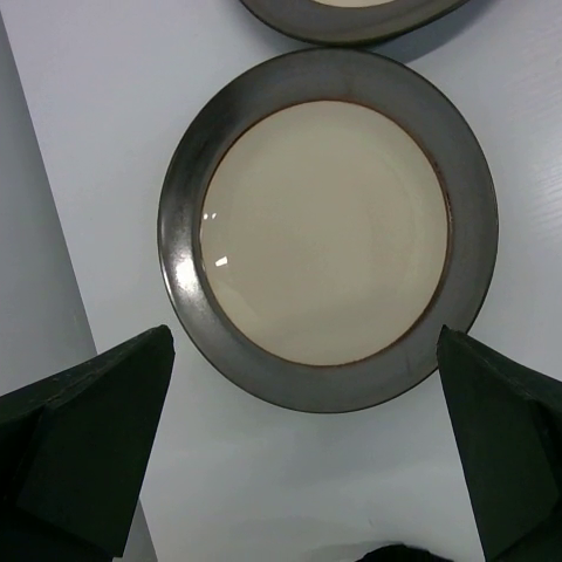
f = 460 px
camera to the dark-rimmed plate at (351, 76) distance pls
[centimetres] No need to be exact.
Around 27 centimetres.
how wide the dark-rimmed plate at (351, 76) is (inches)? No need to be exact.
Around 8 inches.
